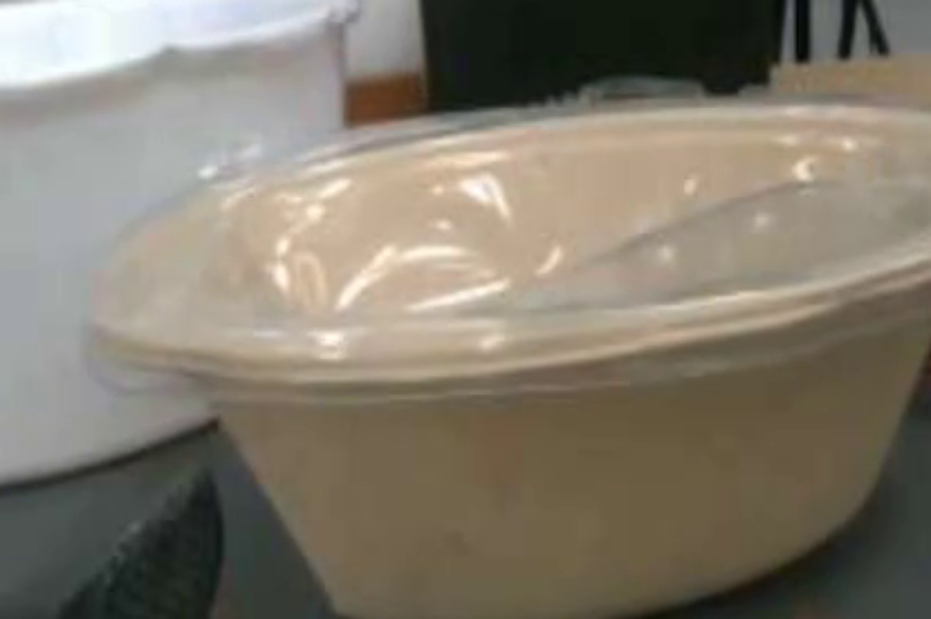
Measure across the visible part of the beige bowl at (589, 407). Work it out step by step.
Physical size ≈ 12.8 cm
Endpoints: (551, 108), (617, 618)
Size in pixels = √((617 - 551)² + (618 - 108)²) = 514 px
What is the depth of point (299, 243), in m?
0.27
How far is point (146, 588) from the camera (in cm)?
9.9
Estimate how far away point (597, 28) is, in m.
0.69
